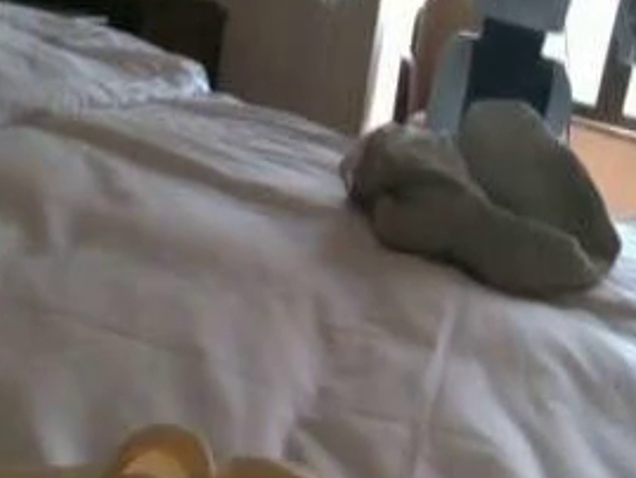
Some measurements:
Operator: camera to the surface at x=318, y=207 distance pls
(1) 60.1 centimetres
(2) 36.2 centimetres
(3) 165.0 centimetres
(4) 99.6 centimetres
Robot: 4
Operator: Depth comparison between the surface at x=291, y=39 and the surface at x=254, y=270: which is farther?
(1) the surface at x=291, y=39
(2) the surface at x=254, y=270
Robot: 1
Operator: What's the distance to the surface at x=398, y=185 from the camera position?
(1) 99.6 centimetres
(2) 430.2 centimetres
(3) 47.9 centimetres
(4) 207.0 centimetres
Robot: 1
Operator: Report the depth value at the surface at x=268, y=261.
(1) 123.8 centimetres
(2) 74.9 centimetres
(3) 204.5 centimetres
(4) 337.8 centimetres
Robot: 2
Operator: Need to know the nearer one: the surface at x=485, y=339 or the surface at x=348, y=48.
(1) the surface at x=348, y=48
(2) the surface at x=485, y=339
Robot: 2
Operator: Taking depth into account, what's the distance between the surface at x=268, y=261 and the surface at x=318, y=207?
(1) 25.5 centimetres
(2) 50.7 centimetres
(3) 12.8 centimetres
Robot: 1
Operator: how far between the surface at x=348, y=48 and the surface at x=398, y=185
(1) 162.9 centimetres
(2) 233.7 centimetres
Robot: 2
